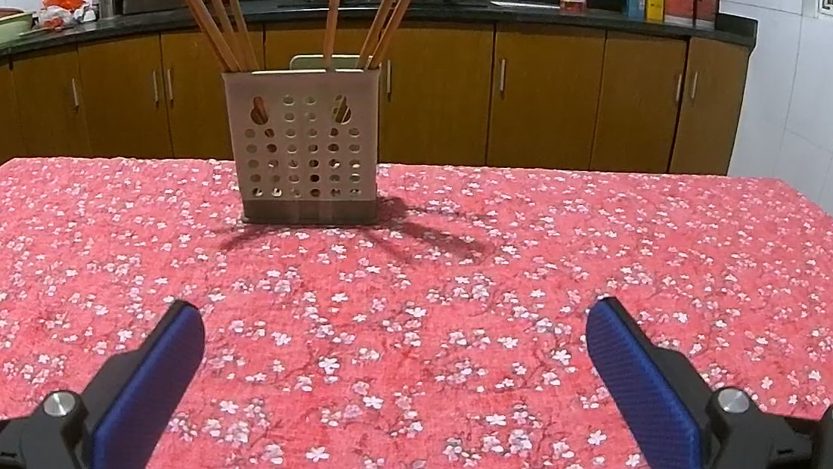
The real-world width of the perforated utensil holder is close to 12.8 cm.
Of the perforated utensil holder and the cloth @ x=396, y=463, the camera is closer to the cloth.
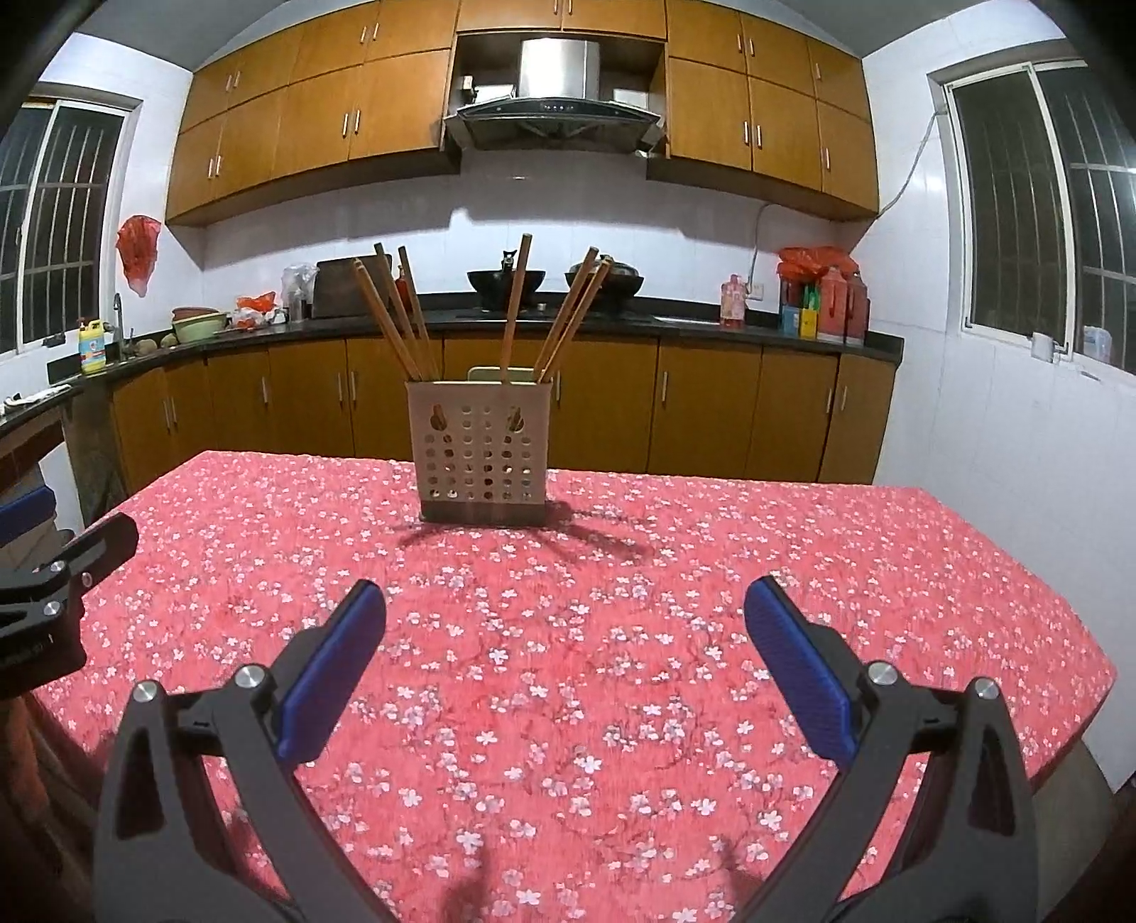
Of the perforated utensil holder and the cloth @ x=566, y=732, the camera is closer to the cloth.
